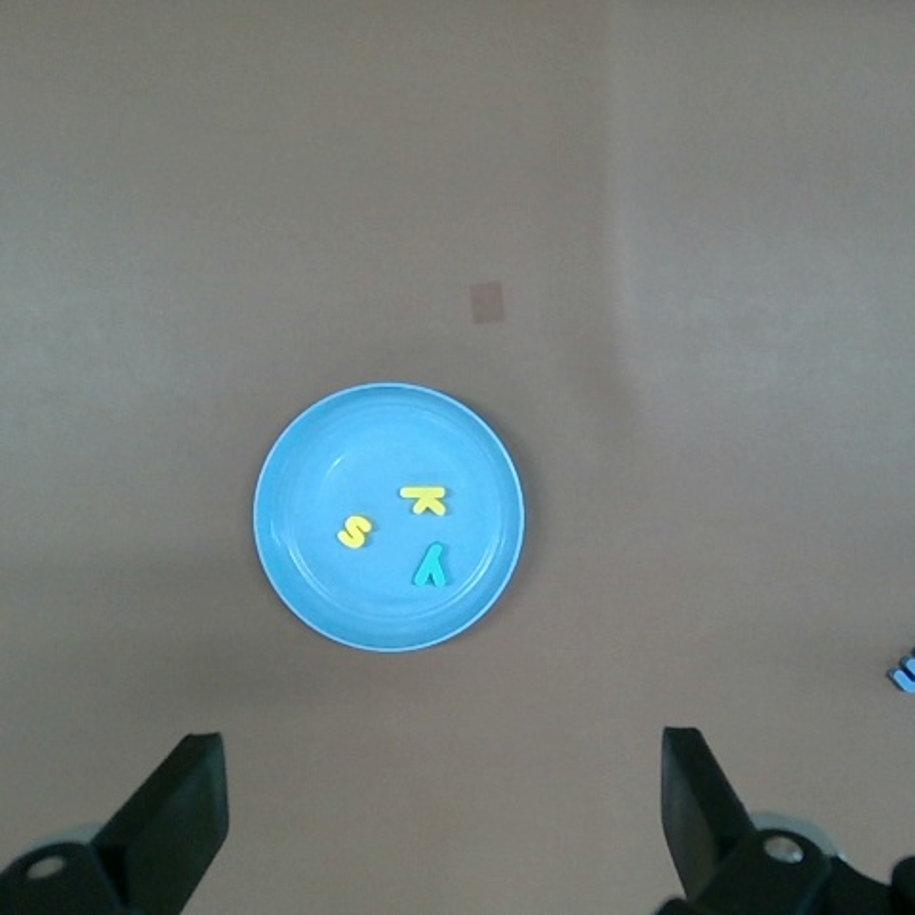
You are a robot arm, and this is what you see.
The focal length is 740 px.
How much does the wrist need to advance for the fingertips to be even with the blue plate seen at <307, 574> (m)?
0.392

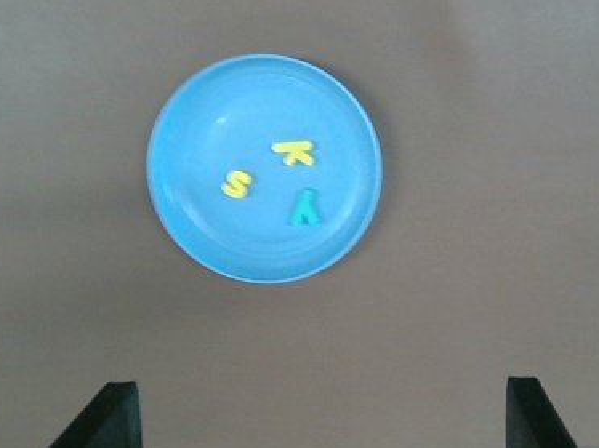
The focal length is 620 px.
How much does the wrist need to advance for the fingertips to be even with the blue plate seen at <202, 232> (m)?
0.386

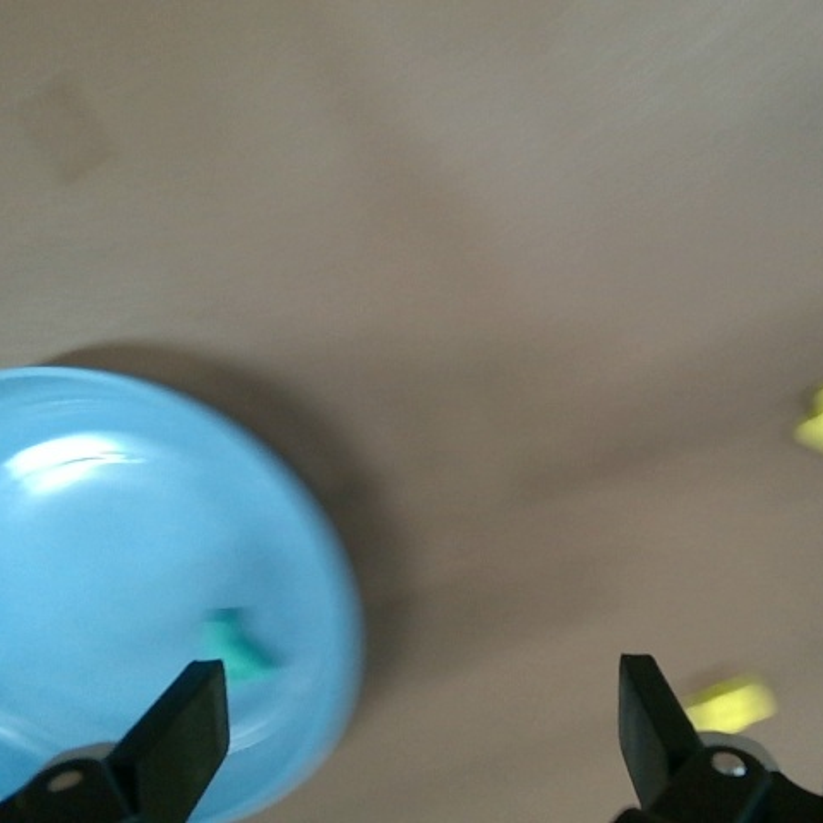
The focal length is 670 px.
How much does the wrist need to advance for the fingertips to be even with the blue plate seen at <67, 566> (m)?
0.099

